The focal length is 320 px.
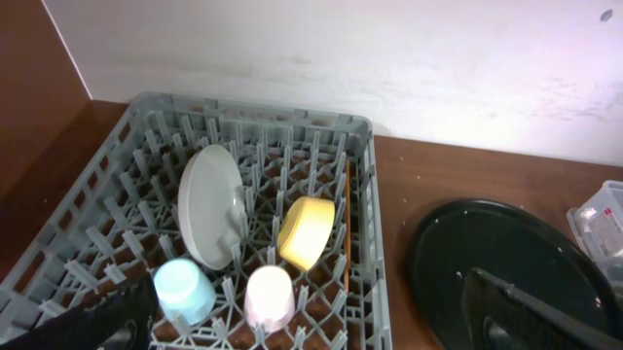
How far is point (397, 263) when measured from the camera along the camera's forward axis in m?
0.565

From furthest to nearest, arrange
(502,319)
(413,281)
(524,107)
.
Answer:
1. (524,107)
2. (413,281)
3. (502,319)

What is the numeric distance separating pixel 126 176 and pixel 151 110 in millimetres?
175

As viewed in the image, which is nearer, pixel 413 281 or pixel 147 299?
pixel 147 299

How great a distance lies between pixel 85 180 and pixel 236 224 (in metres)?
0.248

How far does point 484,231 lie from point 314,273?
0.353 meters

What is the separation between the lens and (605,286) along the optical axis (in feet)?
1.809

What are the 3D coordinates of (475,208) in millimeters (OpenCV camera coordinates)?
(340, 68, 655)

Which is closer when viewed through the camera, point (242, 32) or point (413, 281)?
point (413, 281)

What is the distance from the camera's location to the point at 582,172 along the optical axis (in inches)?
30.57

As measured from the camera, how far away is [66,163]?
0.635 m

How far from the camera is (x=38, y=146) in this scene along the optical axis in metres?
0.635

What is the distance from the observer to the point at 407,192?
67.6 centimetres

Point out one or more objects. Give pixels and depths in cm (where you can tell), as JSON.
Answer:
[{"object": "pegs", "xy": [255, 160], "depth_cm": 66.9}, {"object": "blue cup", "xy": [186, 291], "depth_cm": 39.6}, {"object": "chopsticks", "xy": [348, 224]}]

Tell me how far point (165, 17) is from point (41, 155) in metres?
0.383

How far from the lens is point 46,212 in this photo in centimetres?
56.3

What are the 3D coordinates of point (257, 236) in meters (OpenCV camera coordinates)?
(-0.097, 0.108, 0.560)

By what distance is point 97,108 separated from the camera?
75.1 centimetres
